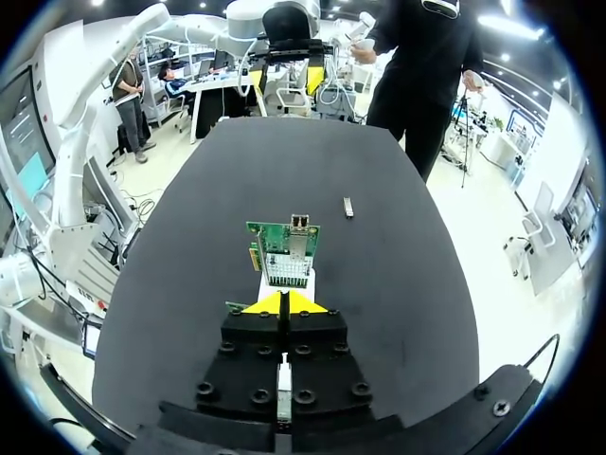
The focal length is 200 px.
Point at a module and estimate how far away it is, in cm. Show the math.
Location: (282, 251)
Endpoints: (249, 251), (315, 251)
Apparent span = 315 - 249 = 66 px
Physical span ~ 6.9 cm
Distance from the camera = focal length * physical span / apparent span = 200 * 6.9 / 66 = 20.9 cm
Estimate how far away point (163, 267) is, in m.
0.29
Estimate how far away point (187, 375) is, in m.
0.18
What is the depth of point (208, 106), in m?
1.87
